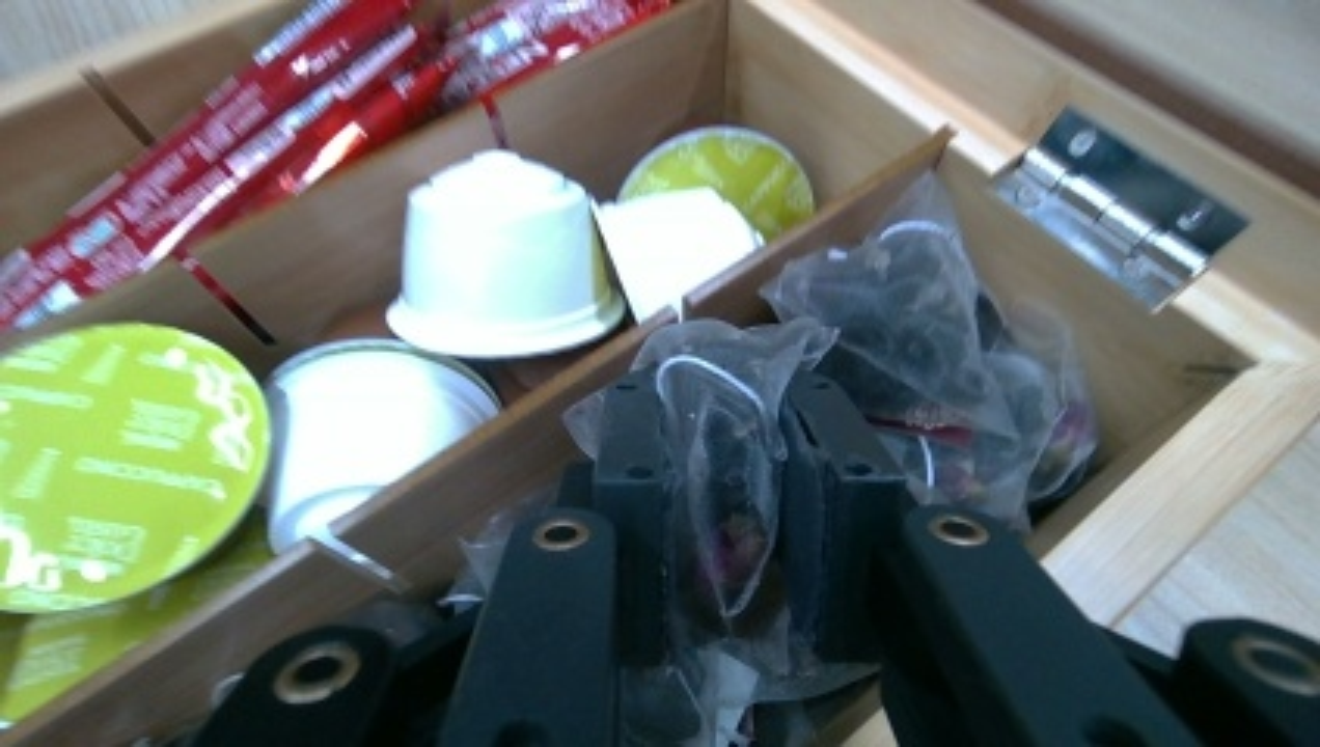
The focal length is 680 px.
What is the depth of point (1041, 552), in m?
0.103
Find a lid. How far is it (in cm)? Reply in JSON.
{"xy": [135, 421], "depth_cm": 12.0}
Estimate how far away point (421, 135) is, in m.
0.144
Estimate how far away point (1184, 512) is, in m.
0.099
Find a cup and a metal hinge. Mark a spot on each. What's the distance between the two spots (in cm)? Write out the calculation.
Cup: at (512, 297), depth ≈ 13.5 cm
Metal hinge: at (1134, 219), depth ≈ 12.6 cm
Offset across the image ≈ 12.0 cm
Depth offset = 13.5 - 12.6 = 0.9 cm
Distance = √(offset across the image² + depth offset²) = √(12.0² + 0.9²) = 12.0 cm
